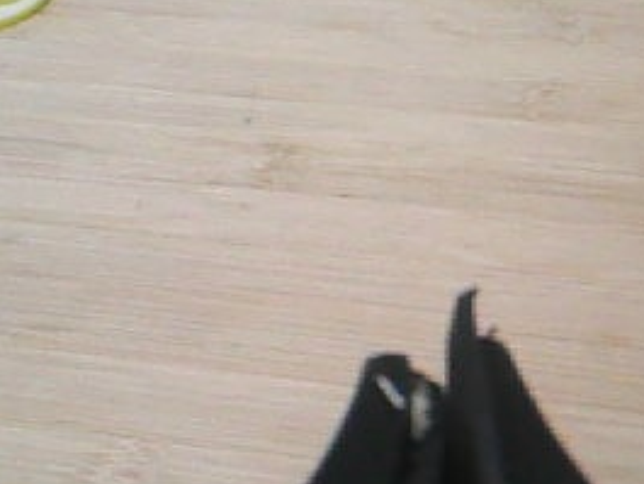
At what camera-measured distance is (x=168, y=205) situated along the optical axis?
13.46 inches

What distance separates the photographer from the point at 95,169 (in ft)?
1.173

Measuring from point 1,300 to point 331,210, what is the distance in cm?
8.9

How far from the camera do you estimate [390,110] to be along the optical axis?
0.367 metres

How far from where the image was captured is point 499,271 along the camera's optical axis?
308 mm

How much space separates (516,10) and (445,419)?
32.6 centimetres

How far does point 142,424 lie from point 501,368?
0.186 metres

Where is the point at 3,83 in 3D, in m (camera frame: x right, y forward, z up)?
(-0.103, 0.398, 0.052)

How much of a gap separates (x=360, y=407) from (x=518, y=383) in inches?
0.56

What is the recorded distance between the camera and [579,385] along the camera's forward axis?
27.8 cm

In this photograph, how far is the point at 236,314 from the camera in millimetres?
307

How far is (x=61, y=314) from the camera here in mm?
313

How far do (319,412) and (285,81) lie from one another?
0.139 metres

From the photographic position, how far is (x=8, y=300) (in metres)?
0.318

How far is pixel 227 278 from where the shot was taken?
31.7 centimetres

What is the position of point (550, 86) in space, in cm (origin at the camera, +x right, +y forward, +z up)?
(7.2, 37.0, 4.9)

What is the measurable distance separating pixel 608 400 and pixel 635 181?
0.266 feet

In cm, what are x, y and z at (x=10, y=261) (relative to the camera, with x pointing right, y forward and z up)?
(-8.2, 33.0, -0.5)
